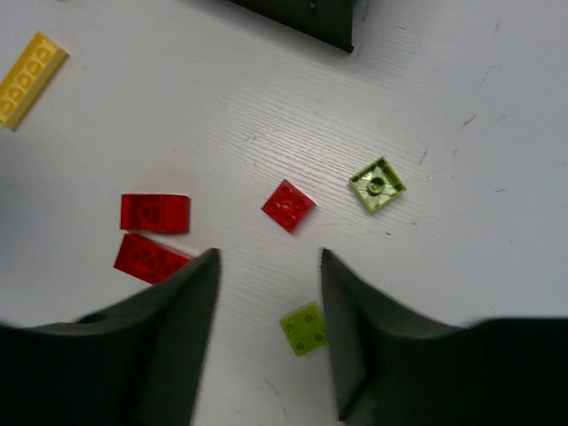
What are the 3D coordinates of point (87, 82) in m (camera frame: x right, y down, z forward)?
(-0.193, -0.133, 0.337)

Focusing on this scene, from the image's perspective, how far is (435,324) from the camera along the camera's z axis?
0.257 ft

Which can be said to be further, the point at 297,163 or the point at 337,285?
the point at 297,163

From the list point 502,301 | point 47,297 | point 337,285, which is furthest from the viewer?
point 47,297

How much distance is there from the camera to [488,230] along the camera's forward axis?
270 mm

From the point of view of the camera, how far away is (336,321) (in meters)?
0.101

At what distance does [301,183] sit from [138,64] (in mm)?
195

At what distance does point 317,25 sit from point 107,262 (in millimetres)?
280

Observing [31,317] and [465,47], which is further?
[31,317]

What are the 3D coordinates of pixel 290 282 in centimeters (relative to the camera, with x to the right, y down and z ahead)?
(0.5, 5.5, 29.5)

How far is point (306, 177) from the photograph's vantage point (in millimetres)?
297

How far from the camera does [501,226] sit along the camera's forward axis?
0.269 meters

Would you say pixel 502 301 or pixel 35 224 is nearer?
pixel 502 301

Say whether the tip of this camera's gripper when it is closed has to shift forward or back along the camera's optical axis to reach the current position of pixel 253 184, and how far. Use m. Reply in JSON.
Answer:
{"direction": "forward", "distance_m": 0.155}

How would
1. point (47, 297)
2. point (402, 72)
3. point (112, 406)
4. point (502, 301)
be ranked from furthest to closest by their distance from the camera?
point (47, 297)
point (402, 72)
point (502, 301)
point (112, 406)

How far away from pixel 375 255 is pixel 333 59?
170mm

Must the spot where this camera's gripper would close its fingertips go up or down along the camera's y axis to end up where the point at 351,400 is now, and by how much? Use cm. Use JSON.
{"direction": "down", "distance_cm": 2.6}

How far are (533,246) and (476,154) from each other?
0.083 meters

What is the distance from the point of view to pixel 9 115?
33.8cm

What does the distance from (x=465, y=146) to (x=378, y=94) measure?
82 millimetres

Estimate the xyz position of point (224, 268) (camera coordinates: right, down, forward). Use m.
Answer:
(-0.052, 0.044, 0.306)

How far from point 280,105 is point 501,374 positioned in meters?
0.295

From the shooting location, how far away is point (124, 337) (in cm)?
6.1

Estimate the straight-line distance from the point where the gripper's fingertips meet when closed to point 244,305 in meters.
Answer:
0.165

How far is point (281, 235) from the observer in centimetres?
29.8

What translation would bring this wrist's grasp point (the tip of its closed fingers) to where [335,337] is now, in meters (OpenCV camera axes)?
(0.022, 0.021, -0.042)

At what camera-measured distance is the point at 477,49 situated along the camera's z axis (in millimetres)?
277
